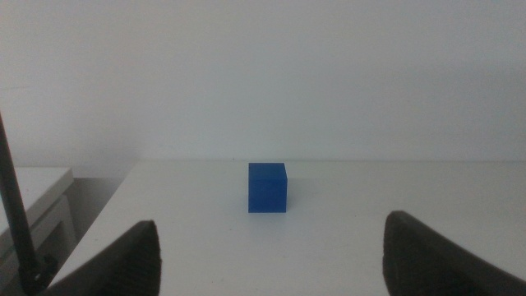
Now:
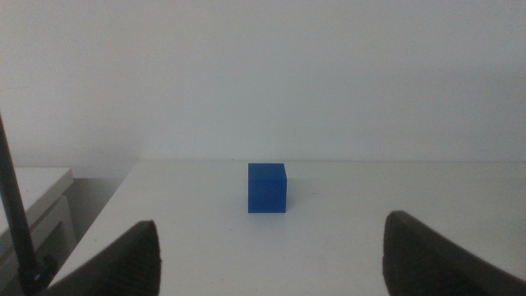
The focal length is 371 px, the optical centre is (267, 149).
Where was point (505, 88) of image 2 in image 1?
[506, 88]
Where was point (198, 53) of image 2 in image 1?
[199, 53]
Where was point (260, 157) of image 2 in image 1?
[261, 157]
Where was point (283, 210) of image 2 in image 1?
[284, 210]
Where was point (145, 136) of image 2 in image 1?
[146, 135]
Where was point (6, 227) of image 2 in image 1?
[7, 226]
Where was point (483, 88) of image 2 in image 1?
[484, 88]
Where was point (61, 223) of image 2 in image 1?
[61, 222]
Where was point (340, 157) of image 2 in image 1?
[341, 157]
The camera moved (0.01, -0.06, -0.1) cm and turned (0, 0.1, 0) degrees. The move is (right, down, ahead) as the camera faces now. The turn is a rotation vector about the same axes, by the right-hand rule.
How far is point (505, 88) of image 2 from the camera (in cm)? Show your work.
Same point in image 1: (506, 88)
Lens distortion: small
Corrected for the turn = (506, 88) rotated by (0, -0.1, 0) degrees = (505, 88)
Disparity in x = 505 - 505 = 0 px, too small to triangulate
Depth by eye ~ 60.1 cm
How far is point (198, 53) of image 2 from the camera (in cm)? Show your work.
Same point in image 1: (199, 53)
Lens distortion: small
Corrected for the turn = (199, 53) rotated by (0, -0.1, 0) degrees = (198, 53)
Disparity in x = 198 - 198 = 0 px, too small to triangulate
Depth by eye ~ 58.3 cm
